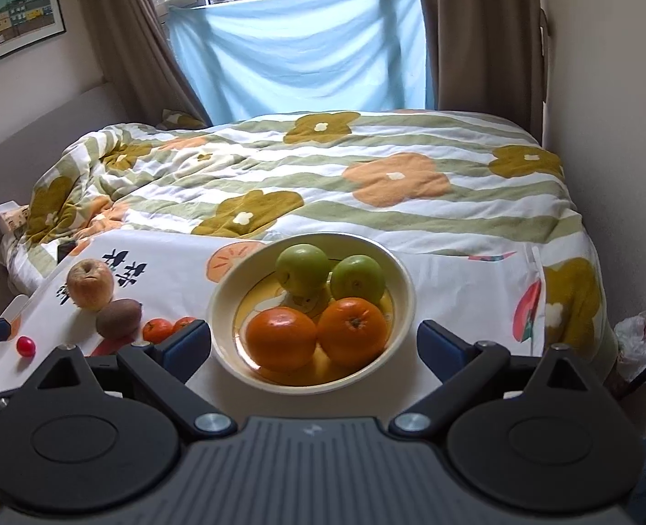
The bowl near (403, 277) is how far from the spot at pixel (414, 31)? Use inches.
roughly 56.4 in
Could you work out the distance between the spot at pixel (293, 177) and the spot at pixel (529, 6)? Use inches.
I get 45.4 in.
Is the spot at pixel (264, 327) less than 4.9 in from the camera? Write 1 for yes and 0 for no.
0
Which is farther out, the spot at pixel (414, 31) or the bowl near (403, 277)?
The spot at pixel (414, 31) is further away.
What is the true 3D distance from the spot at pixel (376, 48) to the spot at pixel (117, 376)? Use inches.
About 64.8 in, straight-line.
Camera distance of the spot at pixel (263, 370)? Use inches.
Looks like 11.7 in.
